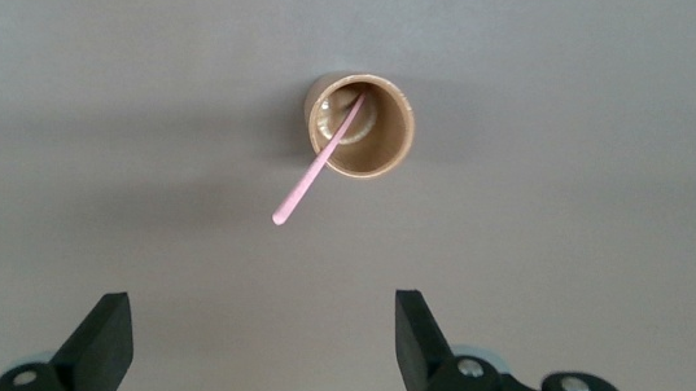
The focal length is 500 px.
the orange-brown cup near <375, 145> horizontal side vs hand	right
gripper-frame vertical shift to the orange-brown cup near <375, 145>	up: 0.5 centimeters
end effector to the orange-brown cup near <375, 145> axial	28.9 centimeters
